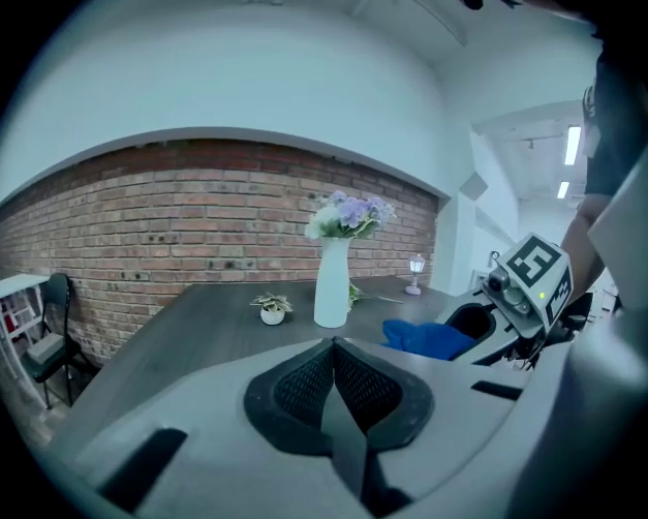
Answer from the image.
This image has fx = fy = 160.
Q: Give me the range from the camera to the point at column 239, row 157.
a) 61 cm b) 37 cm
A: a
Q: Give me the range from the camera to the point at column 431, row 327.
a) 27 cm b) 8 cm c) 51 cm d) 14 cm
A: d
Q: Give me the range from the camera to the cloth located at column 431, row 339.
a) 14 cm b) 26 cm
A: a
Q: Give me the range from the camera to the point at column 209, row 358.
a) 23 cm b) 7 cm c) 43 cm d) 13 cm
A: a
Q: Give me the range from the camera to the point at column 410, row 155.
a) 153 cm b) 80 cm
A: b
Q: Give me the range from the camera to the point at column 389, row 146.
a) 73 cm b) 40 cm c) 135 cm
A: a
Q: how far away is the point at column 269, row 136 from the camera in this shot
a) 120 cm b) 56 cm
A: b
